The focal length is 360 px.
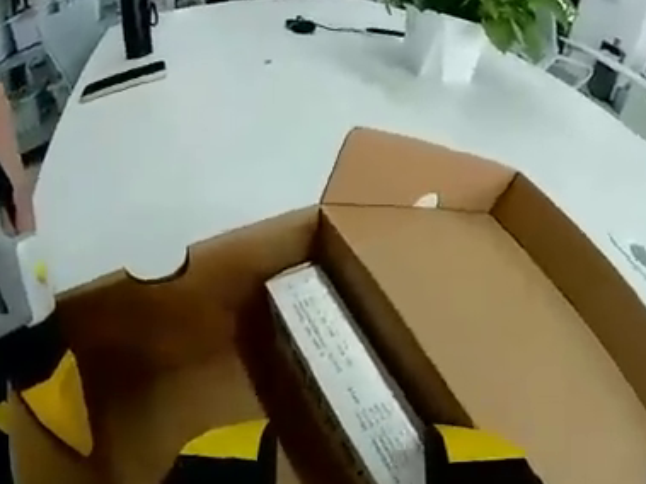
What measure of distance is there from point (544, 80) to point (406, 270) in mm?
946

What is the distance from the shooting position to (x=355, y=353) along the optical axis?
139 mm

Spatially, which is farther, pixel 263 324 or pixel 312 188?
pixel 312 188

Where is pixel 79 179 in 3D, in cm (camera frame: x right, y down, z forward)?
(-26.5, -7.3, 32.5)

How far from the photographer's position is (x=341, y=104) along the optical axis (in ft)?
1.508

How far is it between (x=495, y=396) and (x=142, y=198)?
1.035 ft

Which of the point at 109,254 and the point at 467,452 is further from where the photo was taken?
the point at 109,254

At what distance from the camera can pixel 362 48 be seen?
2.287 ft

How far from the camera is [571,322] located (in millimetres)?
177

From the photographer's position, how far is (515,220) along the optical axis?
229 millimetres

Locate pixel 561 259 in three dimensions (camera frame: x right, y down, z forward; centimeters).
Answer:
(15.6, 0.9, 20.0)

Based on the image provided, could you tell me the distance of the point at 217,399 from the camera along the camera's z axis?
18.2 cm

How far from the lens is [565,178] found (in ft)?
1.285

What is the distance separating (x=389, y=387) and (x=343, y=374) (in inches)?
0.73

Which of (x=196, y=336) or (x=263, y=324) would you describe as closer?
(x=196, y=336)

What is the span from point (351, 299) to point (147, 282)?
3.48 inches

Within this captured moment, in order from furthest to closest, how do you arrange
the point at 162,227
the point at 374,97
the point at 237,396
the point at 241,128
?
the point at 374,97 > the point at 241,128 > the point at 162,227 > the point at 237,396

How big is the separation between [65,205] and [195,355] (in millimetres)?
240

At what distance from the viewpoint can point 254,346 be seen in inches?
8.11

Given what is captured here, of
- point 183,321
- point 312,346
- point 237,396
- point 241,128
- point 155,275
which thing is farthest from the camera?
point 241,128

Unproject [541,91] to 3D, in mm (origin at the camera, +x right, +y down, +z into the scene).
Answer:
(497, -360, 674)

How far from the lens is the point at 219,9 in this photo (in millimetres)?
1114

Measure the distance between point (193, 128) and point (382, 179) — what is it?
30.7 centimetres
